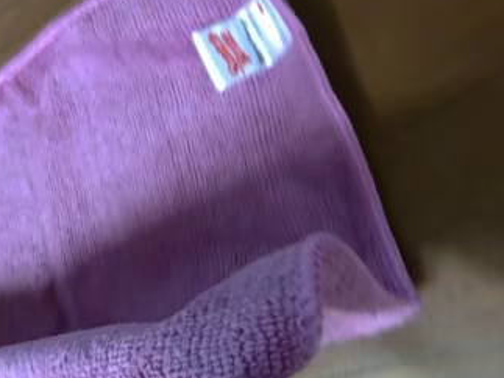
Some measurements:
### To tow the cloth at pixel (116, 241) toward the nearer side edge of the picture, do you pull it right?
no

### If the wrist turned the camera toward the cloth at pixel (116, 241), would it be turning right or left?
left

